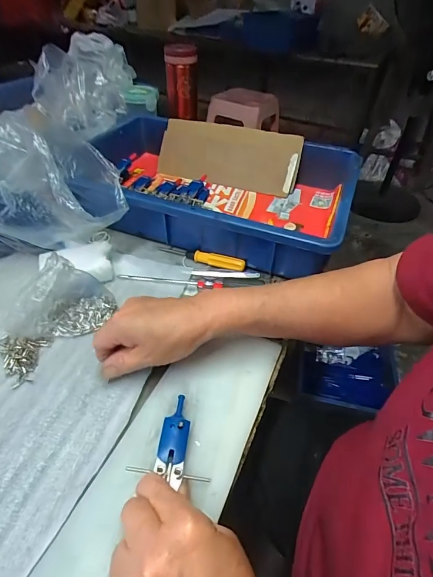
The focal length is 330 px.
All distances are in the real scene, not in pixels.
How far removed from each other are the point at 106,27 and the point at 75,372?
97.48 inches

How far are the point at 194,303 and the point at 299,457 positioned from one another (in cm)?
26.4

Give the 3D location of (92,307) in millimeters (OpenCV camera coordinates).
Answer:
(-135, 21, 360)

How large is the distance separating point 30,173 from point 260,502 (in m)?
0.454

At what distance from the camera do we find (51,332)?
0.342 m

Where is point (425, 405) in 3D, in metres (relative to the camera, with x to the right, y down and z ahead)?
(0.119, 0.067, 0.190)

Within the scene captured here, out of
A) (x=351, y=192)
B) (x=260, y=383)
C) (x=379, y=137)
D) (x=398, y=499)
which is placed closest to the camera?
(x=398, y=499)

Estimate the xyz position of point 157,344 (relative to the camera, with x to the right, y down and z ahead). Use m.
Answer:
(-0.048, 0.045, 0.268)

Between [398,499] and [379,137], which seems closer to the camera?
[398,499]

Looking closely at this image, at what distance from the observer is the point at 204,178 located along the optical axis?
1.891ft

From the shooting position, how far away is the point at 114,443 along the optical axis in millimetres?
264

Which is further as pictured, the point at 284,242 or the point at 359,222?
the point at 359,222

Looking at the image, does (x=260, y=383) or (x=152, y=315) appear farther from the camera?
(x=260, y=383)

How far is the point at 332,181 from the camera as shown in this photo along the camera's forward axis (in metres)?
0.621

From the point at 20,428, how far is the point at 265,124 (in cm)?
186.2

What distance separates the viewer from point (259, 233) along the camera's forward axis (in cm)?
37.7

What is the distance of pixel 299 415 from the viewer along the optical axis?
44.1 cm

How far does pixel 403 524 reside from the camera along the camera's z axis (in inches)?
6.96

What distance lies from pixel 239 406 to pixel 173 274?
18.9 cm

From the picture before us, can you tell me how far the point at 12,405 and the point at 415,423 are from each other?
308mm

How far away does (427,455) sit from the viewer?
17.5cm

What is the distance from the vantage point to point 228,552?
0.175m

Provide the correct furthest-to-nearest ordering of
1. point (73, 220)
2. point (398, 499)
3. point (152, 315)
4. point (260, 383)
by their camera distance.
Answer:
point (73, 220) → point (260, 383) → point (152, 315) → point (398, 499)
